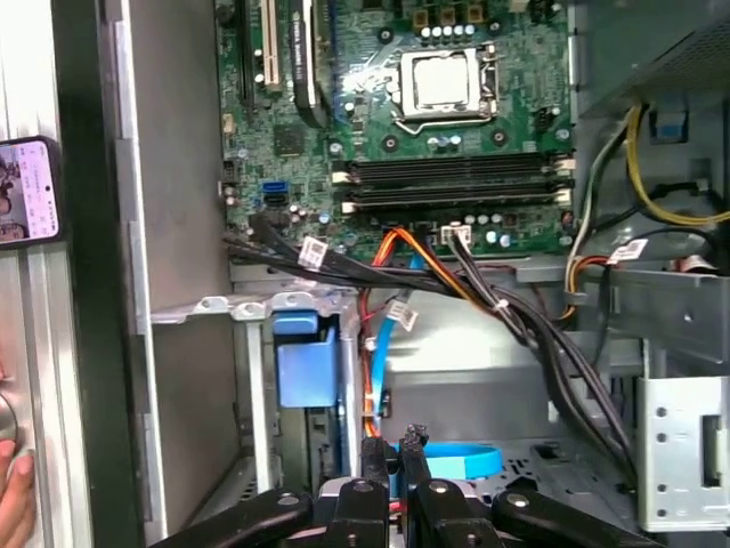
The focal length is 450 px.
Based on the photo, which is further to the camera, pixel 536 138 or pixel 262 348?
pixel 536 138

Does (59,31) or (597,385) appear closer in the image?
(59,31)

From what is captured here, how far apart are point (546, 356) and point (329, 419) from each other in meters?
0.12

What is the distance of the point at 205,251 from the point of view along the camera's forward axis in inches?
11.58

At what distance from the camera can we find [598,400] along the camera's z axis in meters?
0.23

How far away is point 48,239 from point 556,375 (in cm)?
36.5

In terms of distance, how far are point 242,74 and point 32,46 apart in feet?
0.58

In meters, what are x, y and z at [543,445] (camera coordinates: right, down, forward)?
(0.134, 0.123, 0.335)

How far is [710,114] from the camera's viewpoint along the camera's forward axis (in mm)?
313

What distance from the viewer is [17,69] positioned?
1.137ft

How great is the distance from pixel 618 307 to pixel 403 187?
0.15m

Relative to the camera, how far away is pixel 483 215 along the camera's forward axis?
1.017 ft

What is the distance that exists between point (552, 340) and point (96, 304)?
21.9 cm

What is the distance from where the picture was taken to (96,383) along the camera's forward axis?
0.17 m

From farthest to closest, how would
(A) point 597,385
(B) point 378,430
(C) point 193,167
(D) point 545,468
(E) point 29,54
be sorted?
(E) point 29,54
(D) point 545,468
(C) point 193,167
(B) point 378,430
(A) point 597,385

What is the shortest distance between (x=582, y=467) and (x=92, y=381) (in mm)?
304

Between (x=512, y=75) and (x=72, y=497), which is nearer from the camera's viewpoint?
(x=512, y=75)

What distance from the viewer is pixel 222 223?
12.74 inches

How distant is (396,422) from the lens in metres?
0.34

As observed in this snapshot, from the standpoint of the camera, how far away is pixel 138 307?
0.18 meters

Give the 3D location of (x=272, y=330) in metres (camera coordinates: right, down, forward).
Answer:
(-0.038, 0.021, 0.191)

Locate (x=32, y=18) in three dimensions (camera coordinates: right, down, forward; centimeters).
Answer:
(-25.5, -20.1, 34.5)

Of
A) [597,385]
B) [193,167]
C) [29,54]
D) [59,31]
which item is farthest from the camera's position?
[29,54]
